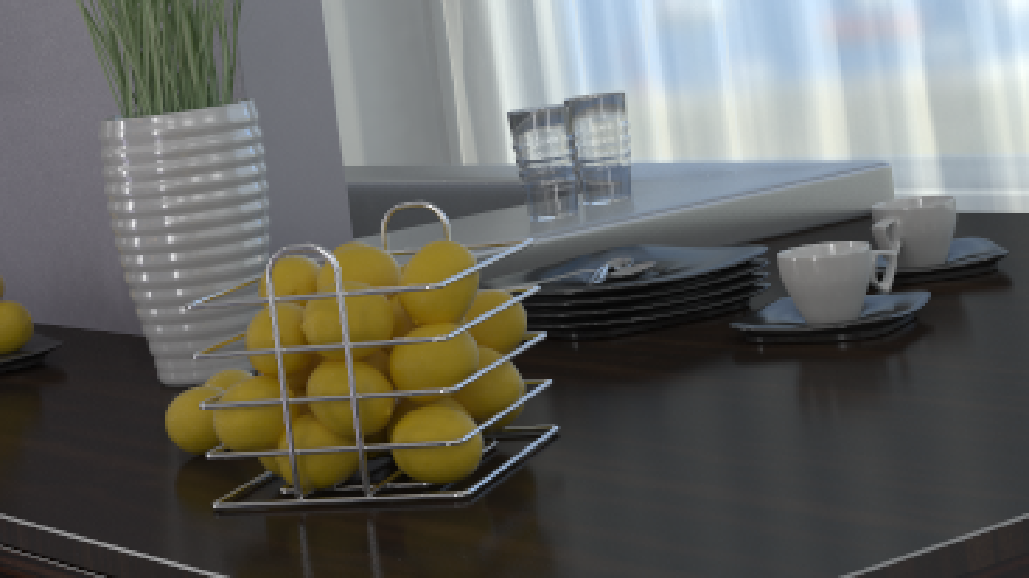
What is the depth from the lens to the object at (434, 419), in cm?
171.3
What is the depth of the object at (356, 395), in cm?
167.5
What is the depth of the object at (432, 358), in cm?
167.9
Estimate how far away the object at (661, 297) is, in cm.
229.9
